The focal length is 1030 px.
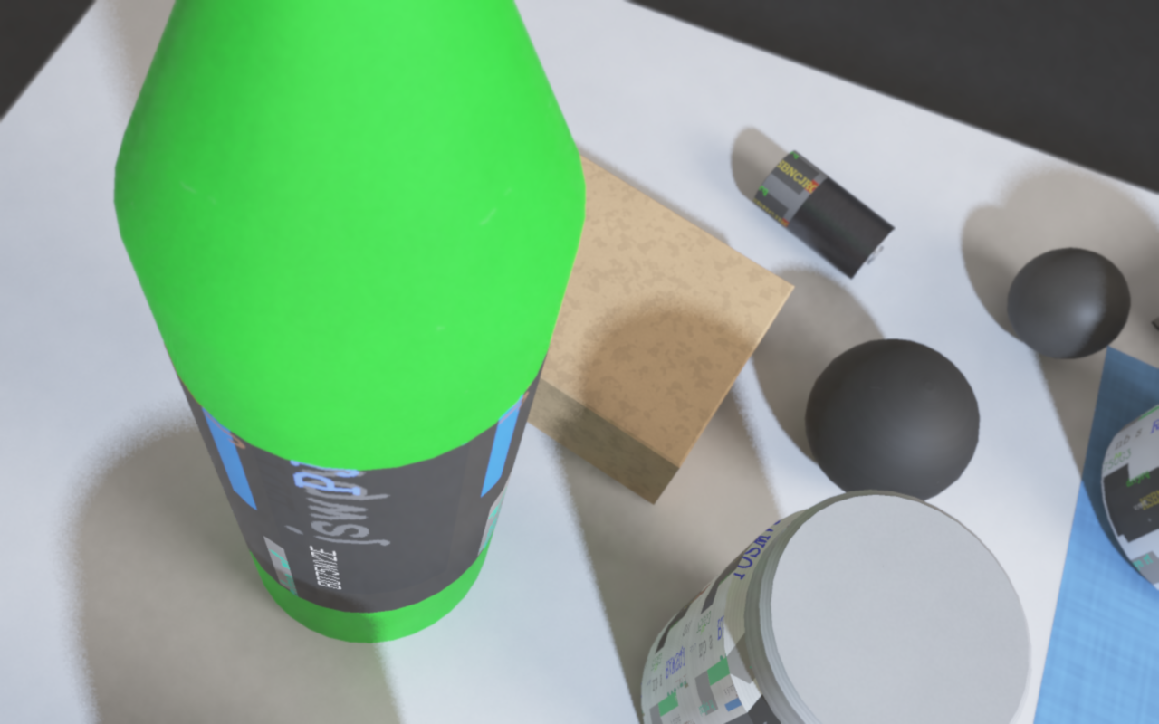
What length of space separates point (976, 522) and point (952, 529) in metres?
0.14

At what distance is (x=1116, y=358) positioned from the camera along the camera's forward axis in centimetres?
41.4

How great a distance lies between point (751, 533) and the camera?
35.4 centimetres

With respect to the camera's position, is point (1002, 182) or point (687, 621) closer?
point (687, 621)

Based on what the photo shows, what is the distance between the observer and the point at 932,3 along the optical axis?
1849 millimetres

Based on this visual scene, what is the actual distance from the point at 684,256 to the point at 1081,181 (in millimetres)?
214

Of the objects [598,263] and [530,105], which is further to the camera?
[598,263]

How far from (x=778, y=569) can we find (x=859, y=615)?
2.0cm

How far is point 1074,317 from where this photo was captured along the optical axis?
1.232 ft

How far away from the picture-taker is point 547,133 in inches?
6.06

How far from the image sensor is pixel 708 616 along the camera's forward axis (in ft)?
0.84

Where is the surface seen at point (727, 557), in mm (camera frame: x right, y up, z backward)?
(50, -66, -349)

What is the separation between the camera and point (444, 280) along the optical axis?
5.78 inches

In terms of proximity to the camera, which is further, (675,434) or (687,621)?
(675,434)

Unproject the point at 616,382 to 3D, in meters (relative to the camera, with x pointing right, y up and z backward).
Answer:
(0.012, -0.007, -0.330)

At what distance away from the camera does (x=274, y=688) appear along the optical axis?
0.31 m

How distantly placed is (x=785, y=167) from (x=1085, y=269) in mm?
115
